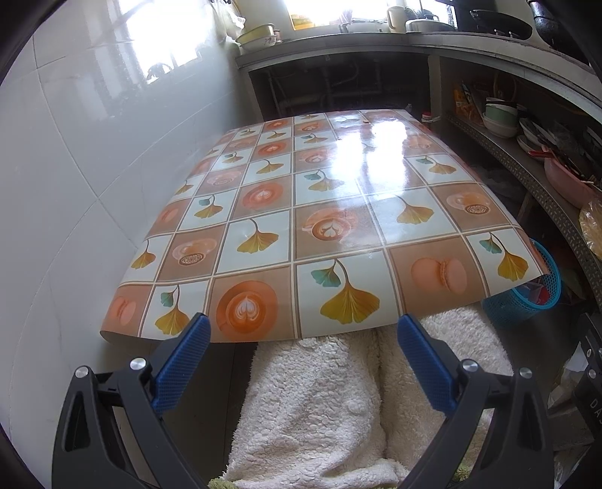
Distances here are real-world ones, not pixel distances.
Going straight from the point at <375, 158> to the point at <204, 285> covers 32.6 centimetres.
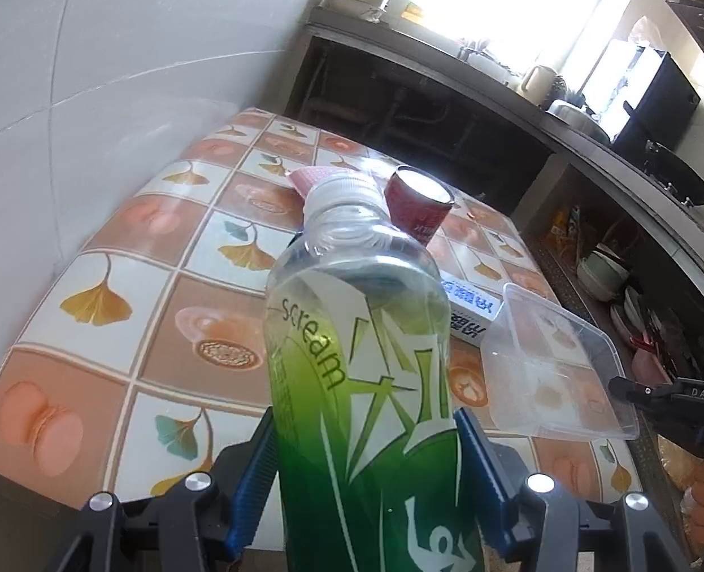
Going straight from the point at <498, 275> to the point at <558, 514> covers 42.7 centimetres.
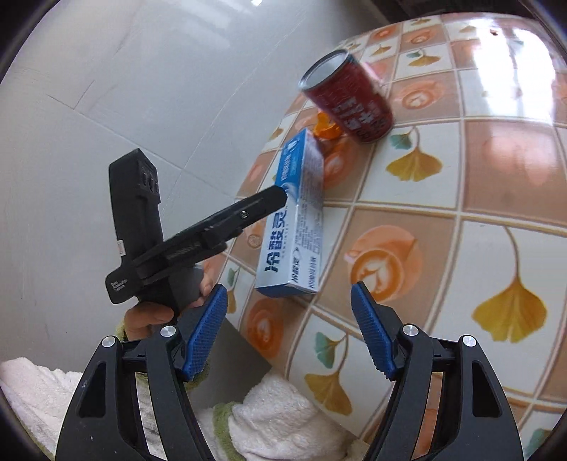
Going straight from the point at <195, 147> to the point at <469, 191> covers 41.9 centimetres.
